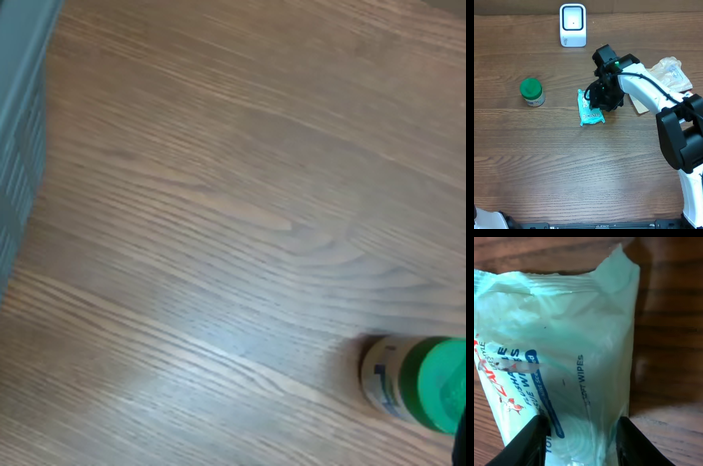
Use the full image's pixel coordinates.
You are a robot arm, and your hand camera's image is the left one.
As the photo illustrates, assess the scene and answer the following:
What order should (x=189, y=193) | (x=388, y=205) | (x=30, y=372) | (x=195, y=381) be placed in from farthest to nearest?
(x=388, y=205)
(x=189, y=193)
(x=195, y=381)
(x=30, y=372)

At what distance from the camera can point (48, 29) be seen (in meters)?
0.15

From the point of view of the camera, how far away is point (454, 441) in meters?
0.09

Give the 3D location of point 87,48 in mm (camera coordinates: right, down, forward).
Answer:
(-128, -163, 444)

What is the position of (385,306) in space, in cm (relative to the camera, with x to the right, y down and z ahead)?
(12.7, 6.3, 46.0)

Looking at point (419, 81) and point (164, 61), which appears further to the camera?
point (419, 81)

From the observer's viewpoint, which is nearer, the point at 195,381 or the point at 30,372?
the point at 30,372

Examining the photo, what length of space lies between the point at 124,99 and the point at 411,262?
0.29m

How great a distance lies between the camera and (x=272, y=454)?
0.42 meters

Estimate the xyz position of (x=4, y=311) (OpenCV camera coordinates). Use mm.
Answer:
(-182, 63, 387)

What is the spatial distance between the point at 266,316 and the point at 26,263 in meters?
0.20

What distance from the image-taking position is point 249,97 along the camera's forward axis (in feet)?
1.54

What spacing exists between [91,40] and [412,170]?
0.31 metres

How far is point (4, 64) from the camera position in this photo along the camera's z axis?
0.14 m

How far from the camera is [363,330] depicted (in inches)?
17.79

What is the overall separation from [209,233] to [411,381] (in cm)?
19.1

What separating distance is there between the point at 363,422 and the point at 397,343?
3.61 inches

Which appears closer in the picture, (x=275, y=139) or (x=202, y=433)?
(x=202, y=433)

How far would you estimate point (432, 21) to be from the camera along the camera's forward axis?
525mm

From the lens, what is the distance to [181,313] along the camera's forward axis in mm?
420

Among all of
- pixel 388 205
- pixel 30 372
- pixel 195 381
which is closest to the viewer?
pixel 30 372

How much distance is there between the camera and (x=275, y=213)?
454 mm

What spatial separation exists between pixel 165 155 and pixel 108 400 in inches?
8.17
